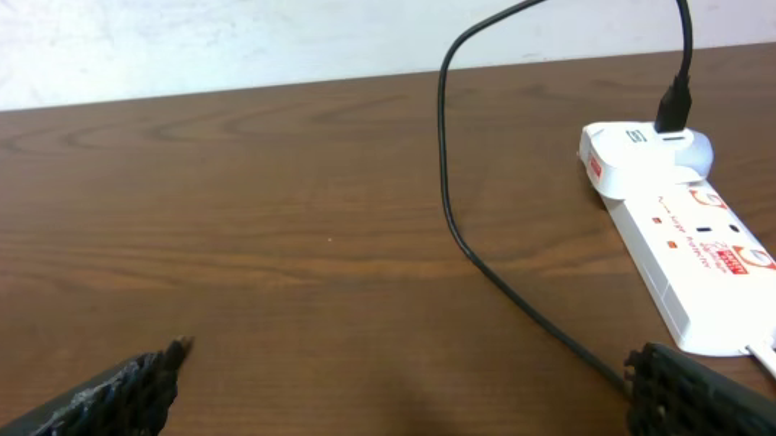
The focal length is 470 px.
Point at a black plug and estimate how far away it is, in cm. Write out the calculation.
Pixel: (675, 101)
Edge pixels: (668, 131), (682, 77)
Span in pixels = √((682 − 668)² + (131 − 77)²) = 56 px
Physical span ≈ 3.3 cm
Depth = focal length × physical span ÷ span in pixels = 470 × 3.3 ÷ 56 = 27.7 cm
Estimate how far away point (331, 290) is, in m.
0.305
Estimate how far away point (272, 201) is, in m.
0.395
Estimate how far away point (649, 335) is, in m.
0.248
